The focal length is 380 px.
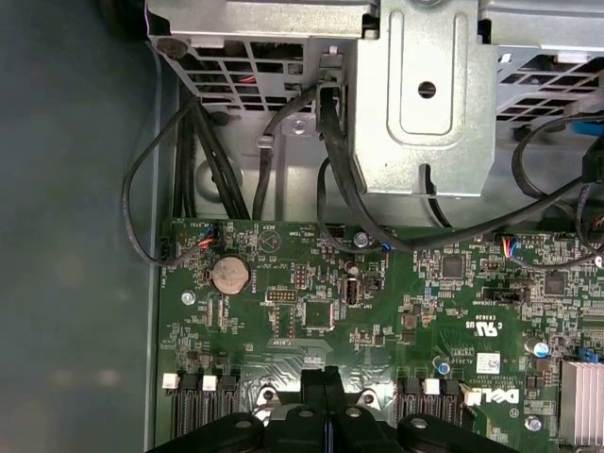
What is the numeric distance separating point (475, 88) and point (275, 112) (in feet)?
0.385

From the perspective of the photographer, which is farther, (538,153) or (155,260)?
(538,153)

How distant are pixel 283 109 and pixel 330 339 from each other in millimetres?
129

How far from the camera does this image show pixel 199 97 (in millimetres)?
193

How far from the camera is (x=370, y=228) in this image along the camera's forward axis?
0.156 meters

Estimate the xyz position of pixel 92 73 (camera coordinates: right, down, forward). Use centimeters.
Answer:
(-7.9, -6.0, 14.1)

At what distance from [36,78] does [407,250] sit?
0.164 meters

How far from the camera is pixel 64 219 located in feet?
0.421

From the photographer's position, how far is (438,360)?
208 millimetres

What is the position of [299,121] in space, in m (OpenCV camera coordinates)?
(0.000, -0.064, 0.218)

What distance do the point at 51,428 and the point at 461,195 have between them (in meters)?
0.159

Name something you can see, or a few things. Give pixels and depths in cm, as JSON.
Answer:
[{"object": "metal drive cage", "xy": [426, 103], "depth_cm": 12.6}]

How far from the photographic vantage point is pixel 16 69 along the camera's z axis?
105mm

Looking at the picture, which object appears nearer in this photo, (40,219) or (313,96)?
(40,219)

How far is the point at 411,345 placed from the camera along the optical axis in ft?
0.682

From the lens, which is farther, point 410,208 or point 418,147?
point 410,208

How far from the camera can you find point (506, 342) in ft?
0.682

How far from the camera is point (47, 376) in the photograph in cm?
12.2
